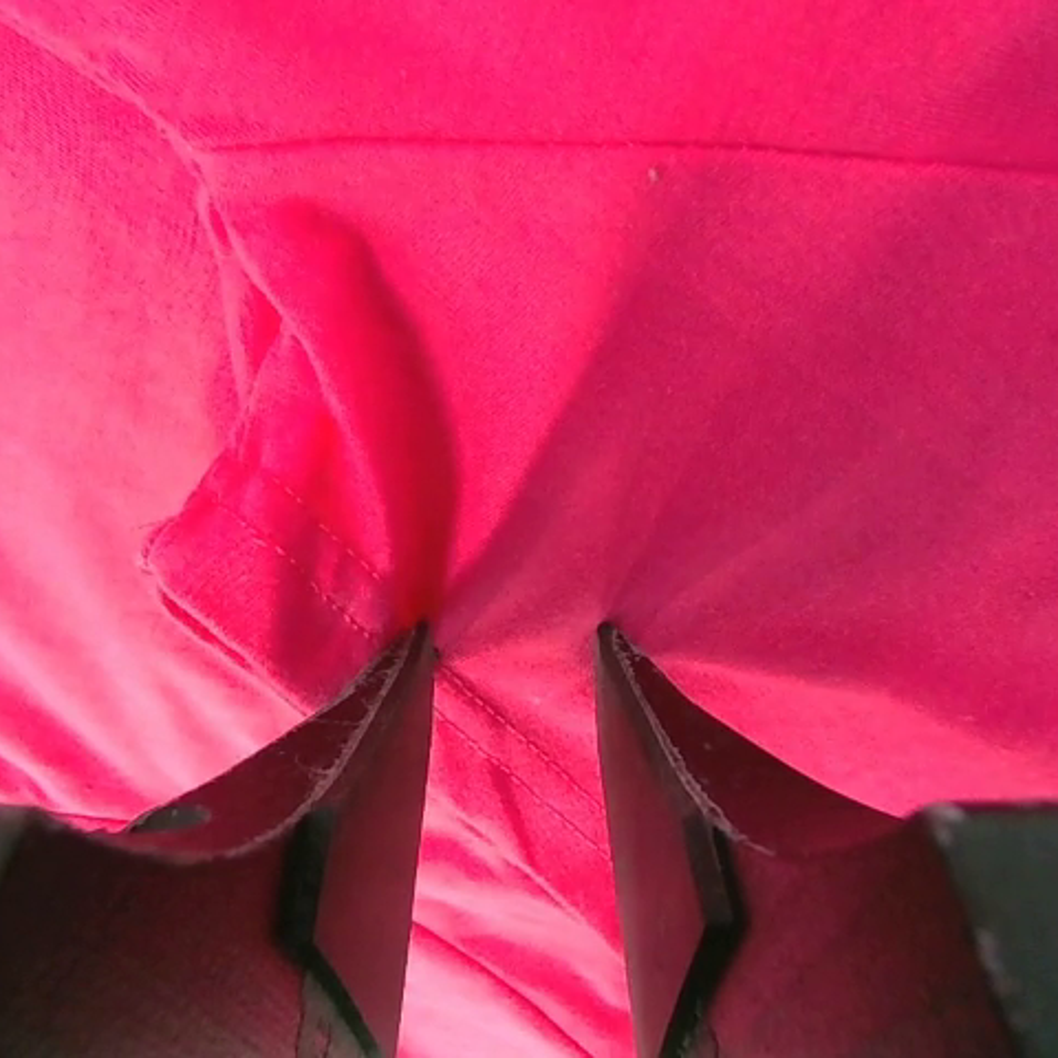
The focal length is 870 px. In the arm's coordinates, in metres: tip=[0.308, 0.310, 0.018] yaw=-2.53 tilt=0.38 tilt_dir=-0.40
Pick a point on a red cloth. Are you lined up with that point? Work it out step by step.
Red cloth: pixel (783, 340)
Spot straight below the gripper: (511, 651)
Error right in the image ~ 0.037 m
Error up in the image ~ 0.058 m
Image right, in the arm's axes = (cos(yaw), sin(yaw)) = (cos(-2.53), sin(-2.53)) = (-0.819, -0.574)
Image up, in the arm's axes = (-sin(yaw), cos(yaw)) = (0.574, -0.819)
Move = error right * image right + error up * image up = 0.037 * (-0.819, -0.574) + 0.058 * (0.574, -0.819) = (0.003, -0.069) m
New position = tip + move = (0.308, 0.310) + (0.003, -0.069) = (0.311, 0.241) m
Length of the move = sqrt(0.003**2 + (-0.069)**2) = 0.069 m
Lined up (within 0.02 m)? 0.069 >= 0.02, so no
